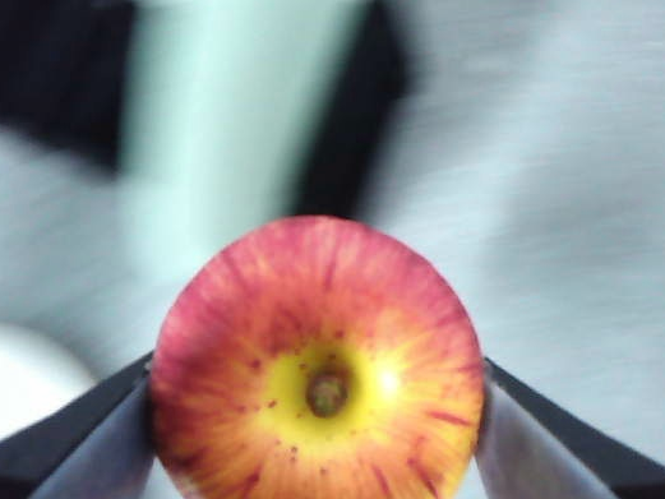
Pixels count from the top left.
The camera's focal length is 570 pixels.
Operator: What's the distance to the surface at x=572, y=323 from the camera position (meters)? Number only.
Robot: 0.277
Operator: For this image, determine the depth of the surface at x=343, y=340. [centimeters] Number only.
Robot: 11.1
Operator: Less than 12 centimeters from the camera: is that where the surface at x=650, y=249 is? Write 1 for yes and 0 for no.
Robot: 0
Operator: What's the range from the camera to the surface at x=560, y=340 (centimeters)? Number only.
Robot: 27.7
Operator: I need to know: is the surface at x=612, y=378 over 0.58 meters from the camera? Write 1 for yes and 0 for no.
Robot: 0
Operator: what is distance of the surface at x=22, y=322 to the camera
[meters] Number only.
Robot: 0.358
